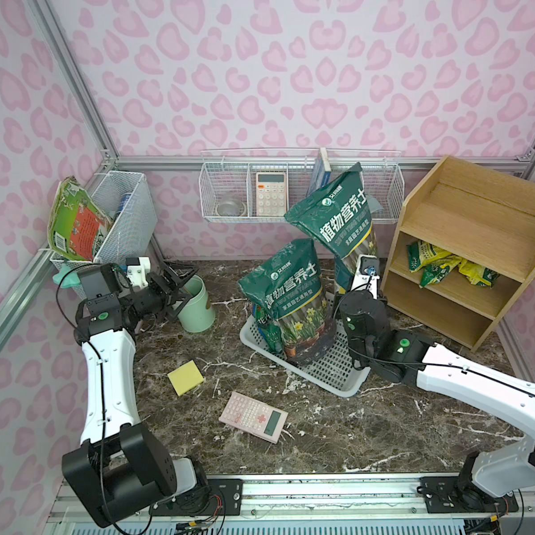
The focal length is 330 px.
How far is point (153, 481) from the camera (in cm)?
42.1
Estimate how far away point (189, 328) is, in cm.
103.9
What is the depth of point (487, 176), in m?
0.89
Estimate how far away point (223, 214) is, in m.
0.98
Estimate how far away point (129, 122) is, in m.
0.89
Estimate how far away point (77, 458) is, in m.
0.39
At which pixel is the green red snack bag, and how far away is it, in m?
(76, 226), 0.744 m
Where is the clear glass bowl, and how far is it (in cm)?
(225, 208), 98.4 cm
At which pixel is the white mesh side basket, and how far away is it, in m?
(132, 206), 0.890 m
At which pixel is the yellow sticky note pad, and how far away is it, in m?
(183, 379), 0.936 m
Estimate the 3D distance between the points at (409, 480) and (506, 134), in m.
0.95
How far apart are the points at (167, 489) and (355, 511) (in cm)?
48.3
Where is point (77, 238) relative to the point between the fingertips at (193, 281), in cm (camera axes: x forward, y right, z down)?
-1.6, -25.5, -9.7
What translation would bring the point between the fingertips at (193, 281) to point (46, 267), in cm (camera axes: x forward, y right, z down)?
-8.0, -27.5, -2.9
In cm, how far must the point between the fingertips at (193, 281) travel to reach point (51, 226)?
29.1
